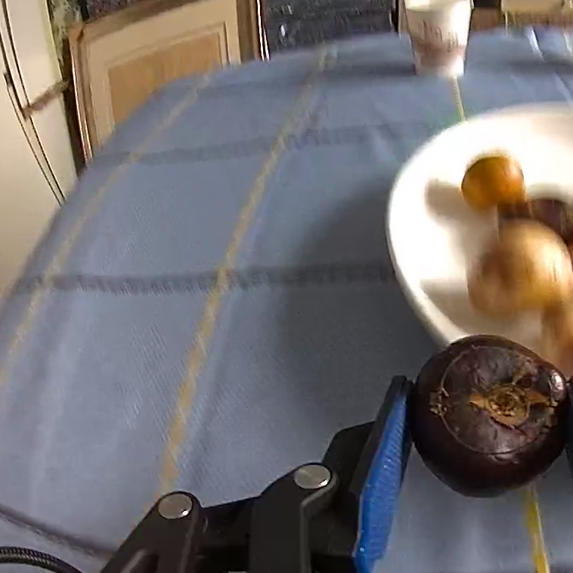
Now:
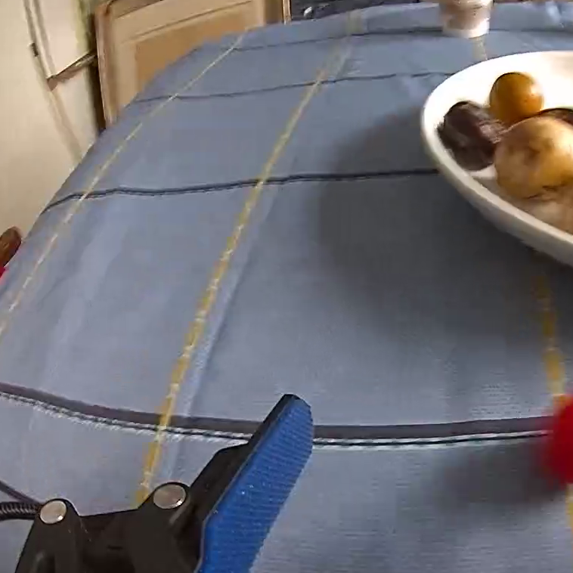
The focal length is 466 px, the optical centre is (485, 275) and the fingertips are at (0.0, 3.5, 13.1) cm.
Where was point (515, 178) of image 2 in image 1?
[491, 307]
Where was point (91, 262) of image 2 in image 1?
[59, 369]
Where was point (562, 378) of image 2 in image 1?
[539, 529]
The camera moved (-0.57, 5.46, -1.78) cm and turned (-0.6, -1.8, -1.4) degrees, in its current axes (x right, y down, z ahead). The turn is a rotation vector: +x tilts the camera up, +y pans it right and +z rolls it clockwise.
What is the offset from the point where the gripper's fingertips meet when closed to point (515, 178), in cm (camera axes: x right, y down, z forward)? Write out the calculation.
Match in image 1: (491, 307)
Lens distortion: small
Without the rotation = (491, 307) rotated by (0.6, 1.8, 1.4) degrees = (505, 302)
Parallax in y = 302 - 178 = 124 px
Pixels from centre = 302 - 275 = 27 px
Depth = (focal length * move down - pixels from centre * move ahead) / parallax = (466 * 5.46 - 27 * (-1.78)) / 124 = (2544.36 - (-48.06)) / 124 = 2592.42 / 124 = 20.9 cm
Right of the camera = (x - centre x) * depth / focal length = (515 - 485) * 20.9 / 466 = 1.3 cm
Down from the camera = (y - centre y) * depth / focal length = (178 - 275) * 20.9 / 466 = -4.4 cm
Offset = (right, down, depth) - fingertips = (1.3, -4.4, 20.9) - (0.0, 3.5, 13.1) = (1.3, -7.9, 7.8) cm
Between the fingers? no
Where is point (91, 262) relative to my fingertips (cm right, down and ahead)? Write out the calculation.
Match in image 1: (59, 369)
Lens distortion: too large to triangulate
Depth by eye ≈ 20.4 cm
Right of the camera ≈ -23.6 cm
Down from the camera ≈ -0.7 cm
Offset = (right, down, depth) - fingertips = (-23.6, -0.7, 20.4) - (0.0, 3.5, 13.1) = (-23.6, -4.2, 7.3) cm
Between the fingers? no
